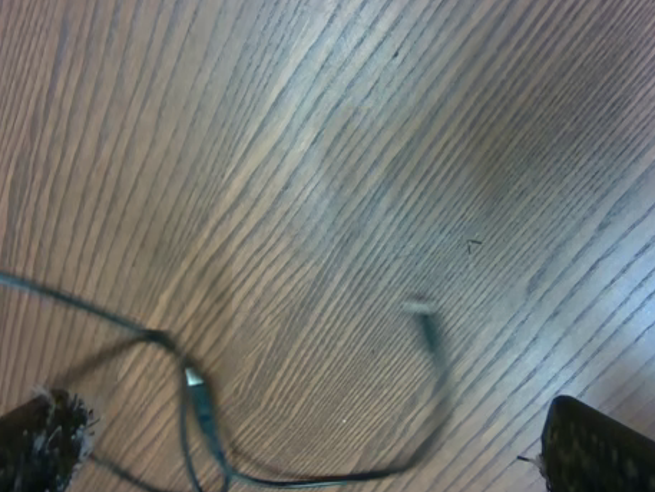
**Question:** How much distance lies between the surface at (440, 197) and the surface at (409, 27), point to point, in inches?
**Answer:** 3.2

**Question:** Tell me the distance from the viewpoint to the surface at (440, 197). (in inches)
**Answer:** 9.5

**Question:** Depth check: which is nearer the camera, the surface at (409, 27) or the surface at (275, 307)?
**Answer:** surface at (409, 27)

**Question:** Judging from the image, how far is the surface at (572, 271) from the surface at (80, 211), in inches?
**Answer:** 11.2

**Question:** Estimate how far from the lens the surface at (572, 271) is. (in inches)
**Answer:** 9.4

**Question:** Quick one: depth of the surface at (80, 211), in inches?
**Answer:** 11.3

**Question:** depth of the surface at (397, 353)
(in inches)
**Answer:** 10.8

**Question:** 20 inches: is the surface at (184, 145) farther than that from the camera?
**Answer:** no

